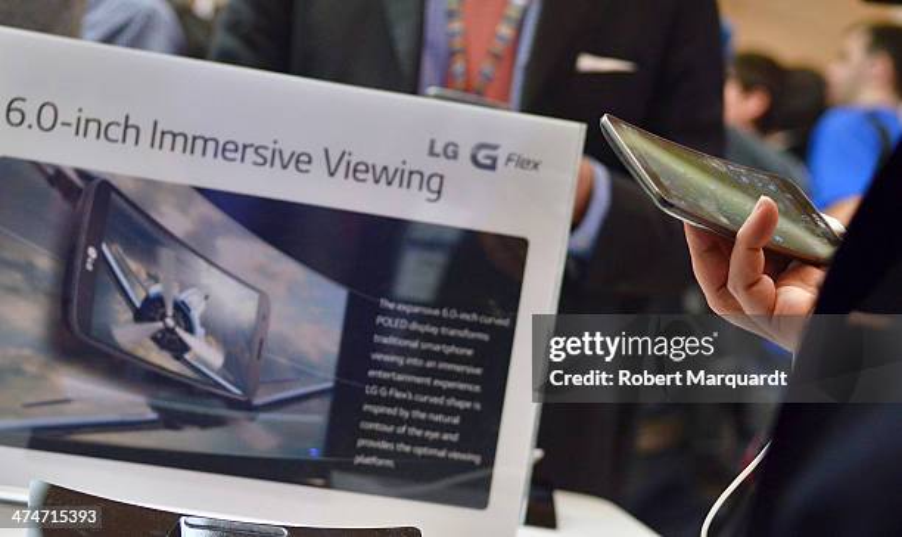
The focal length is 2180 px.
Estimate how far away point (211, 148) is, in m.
1.368
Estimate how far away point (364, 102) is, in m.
1.368
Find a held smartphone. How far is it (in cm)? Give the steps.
Pixel: (719, 193)
Edges: (602, 129), (837, 244)
Size in the image = sqrt((837 - 602)^2 + (244 - 129)^2) = 262 px
True size: about 14.5 cm
Depth = focal length * true size / size in the image = 2180 * 14.5 / 262 = 120.6 cm
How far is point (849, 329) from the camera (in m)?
1.026
